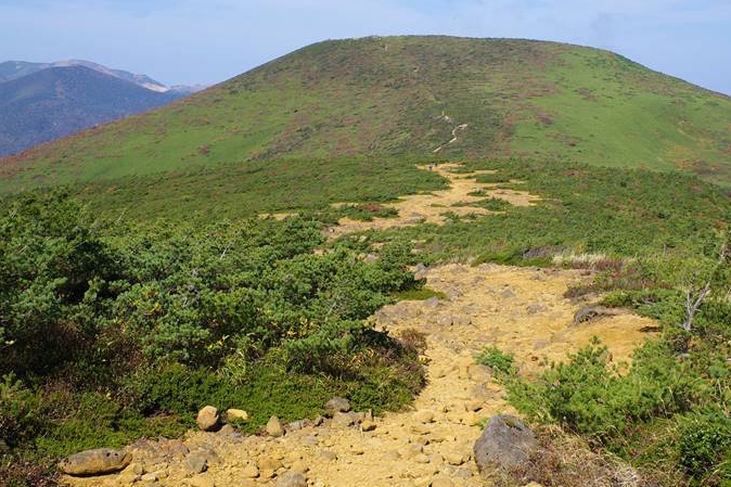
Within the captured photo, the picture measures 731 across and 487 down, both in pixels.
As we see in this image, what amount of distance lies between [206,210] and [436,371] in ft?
93.2

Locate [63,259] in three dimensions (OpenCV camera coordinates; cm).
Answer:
(-354, 19, 871)

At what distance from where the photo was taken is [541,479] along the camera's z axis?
5.92 metres

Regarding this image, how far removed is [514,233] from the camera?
84.7 feet

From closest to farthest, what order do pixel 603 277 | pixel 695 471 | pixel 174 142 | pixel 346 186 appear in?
pixel 695 471 → pixel 603 277 → pixel 346 186 → pixel 174 142

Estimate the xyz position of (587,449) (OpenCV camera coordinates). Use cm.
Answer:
(196, 181, 629)

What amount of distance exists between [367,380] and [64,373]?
10.5 ft

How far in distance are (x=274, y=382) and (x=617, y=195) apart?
32359 millimetres

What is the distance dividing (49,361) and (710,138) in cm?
7897

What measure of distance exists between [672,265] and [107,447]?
914cm

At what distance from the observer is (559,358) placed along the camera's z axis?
10.1 meters

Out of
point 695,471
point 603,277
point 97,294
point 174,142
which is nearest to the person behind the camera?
point 695,471

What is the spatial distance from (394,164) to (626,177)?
1564cm

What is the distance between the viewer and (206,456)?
6.63 m

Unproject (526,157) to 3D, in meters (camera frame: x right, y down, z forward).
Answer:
(13.31, -7.06, 58.78)

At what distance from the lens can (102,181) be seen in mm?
55637

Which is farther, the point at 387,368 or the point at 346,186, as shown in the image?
the point at 346,186

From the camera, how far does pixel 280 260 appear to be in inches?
467

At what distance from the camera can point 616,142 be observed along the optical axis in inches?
2610

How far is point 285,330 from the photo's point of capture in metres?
8.94

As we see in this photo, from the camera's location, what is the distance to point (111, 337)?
7.98 metres

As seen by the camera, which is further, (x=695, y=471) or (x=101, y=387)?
(x=101, y=387)

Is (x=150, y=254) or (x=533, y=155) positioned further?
(x=533, y=155)
